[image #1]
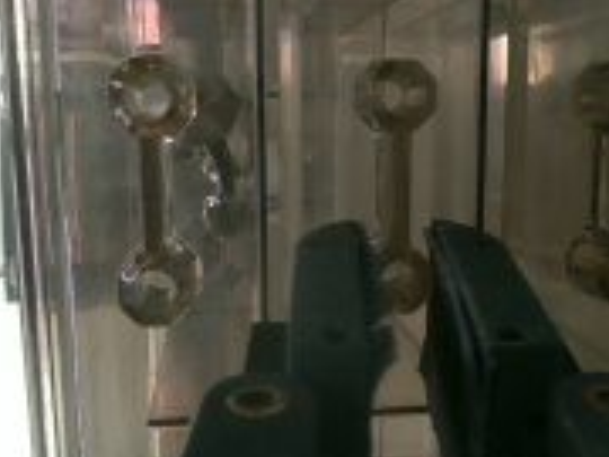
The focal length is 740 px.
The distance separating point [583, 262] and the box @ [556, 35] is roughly 3 cm.
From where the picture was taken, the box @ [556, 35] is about 9 cm away.
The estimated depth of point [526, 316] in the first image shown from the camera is 8 cm.
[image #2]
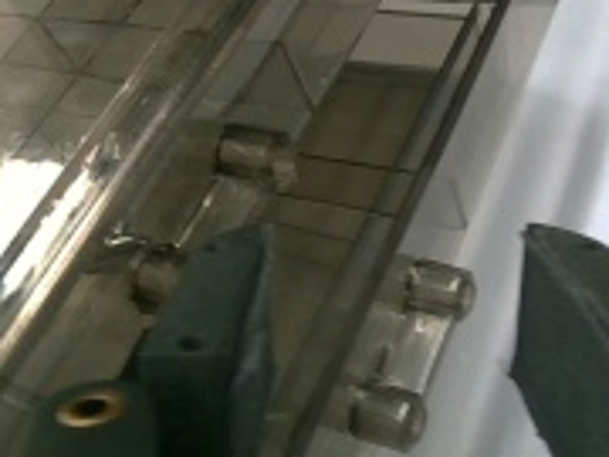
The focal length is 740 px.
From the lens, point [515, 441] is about 17 cm away.
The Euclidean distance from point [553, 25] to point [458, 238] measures 9 cm.
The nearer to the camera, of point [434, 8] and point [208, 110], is point [208, 110].
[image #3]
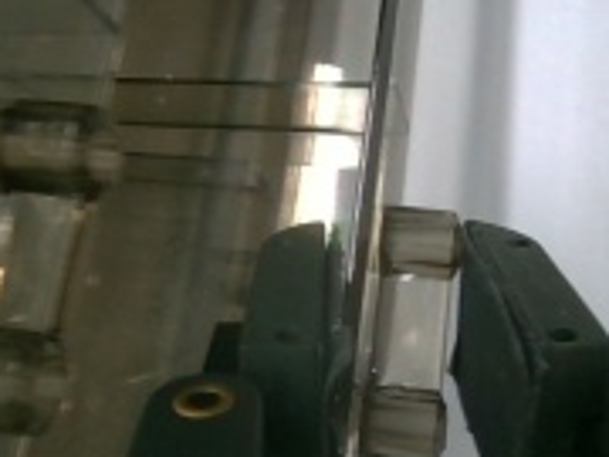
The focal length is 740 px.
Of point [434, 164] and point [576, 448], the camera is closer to point [576, 448].
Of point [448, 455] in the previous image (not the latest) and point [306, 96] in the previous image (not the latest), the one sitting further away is point [448, 455] in the previous image (not the latest).
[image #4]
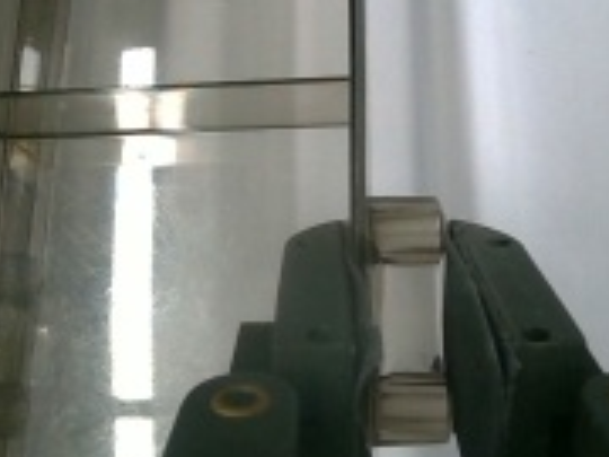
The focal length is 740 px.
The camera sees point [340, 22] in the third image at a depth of 18 cm.
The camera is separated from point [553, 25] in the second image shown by 24 cm.
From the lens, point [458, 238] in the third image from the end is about 20 cm away.
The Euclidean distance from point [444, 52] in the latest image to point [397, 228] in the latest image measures 8 cm.
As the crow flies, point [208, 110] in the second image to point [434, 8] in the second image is 12 cm.
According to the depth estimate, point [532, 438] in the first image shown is 8 cm from the camera.
